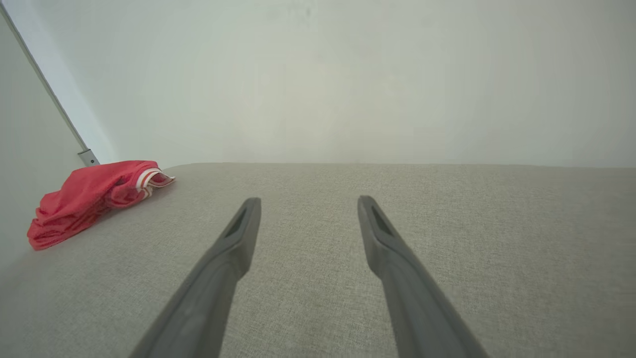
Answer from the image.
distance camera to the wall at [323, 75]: 49.8 cm
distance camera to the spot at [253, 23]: 50.1 cm
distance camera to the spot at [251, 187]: 36.6 cm
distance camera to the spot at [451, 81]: 41.8 cm
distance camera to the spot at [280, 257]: 22.5 cm
